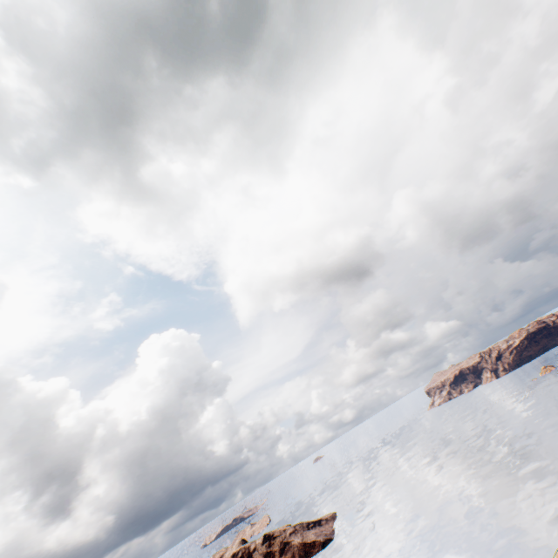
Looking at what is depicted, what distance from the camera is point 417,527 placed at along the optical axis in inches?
2457

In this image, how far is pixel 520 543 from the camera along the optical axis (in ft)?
137

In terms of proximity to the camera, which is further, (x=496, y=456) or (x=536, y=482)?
(x=496, y=456)

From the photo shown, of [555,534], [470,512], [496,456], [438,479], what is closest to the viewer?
[555,534]

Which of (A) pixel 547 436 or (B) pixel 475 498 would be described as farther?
(A) pixel 547 436

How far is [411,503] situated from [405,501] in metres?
3.81

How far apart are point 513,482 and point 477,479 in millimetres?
11195

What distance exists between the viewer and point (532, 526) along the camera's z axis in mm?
43625

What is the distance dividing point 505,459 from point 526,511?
24996 mm

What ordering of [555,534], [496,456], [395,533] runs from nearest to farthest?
[555,534]
[395,533]
[496,456]

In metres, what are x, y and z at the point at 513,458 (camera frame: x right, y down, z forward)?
(55.64, 42.42, 66.06)

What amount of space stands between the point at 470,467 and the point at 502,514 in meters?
28.2

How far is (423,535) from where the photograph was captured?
58.2 meters

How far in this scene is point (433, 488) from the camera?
7575 centimetres

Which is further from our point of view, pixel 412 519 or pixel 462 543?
pixel 412 519

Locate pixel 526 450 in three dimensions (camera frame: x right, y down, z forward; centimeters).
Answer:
(5858, 4060, 6612)

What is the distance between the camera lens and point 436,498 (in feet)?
229

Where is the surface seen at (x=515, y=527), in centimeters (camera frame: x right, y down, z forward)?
(3842, 4040, 4528)

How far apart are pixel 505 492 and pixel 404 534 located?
23.9 metres

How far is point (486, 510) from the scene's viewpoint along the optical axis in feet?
177

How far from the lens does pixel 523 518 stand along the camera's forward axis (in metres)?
46.3

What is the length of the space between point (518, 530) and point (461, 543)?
10.1 m

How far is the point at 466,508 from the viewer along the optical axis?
5816cm
